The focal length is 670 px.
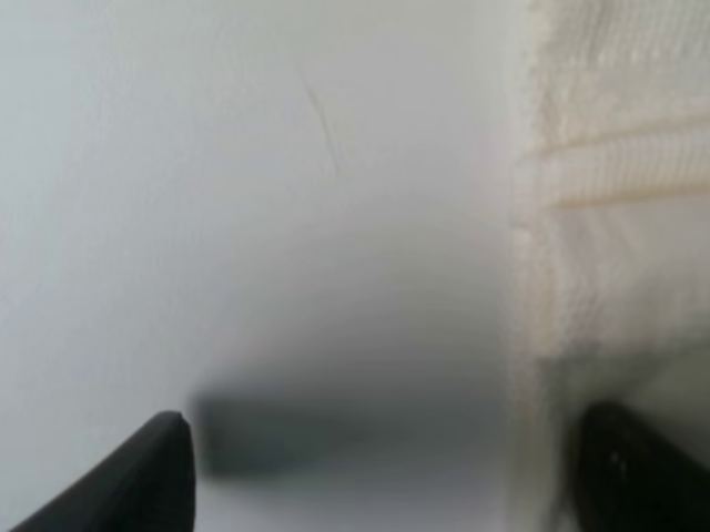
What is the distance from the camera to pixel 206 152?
11.2cm

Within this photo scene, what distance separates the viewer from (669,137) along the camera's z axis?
0.107 metres

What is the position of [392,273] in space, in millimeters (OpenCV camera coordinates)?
(5, 1, 119)

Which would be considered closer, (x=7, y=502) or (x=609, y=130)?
(x=609, y=130)

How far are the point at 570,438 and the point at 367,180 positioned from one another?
0.061 meters

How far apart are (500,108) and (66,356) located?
3.55 inches

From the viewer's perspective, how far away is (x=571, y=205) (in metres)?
0.112

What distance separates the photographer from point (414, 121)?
110mm

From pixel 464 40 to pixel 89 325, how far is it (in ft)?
0.270

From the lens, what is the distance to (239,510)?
5.46 inches

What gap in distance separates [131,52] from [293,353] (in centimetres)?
5.8

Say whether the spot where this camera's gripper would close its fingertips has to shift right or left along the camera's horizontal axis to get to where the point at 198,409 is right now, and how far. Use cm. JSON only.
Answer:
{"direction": "left", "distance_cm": 3.5}

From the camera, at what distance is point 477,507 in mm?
136

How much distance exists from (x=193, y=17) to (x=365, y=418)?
0.077 m

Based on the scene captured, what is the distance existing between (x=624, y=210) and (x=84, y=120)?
0.293ft

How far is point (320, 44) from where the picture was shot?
0.106 meters

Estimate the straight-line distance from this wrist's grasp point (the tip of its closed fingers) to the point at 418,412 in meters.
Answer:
0.009

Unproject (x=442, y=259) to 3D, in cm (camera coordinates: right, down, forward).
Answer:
(1.4, -0.2, 11.8)

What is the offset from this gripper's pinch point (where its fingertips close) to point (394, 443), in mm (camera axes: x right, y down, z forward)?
(3, 4, 7)

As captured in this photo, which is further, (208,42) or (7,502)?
(7,502)

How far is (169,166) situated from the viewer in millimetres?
113

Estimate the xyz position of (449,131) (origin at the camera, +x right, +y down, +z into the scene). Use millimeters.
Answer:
(14, -23, 110)

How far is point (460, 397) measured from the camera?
127 millimetres
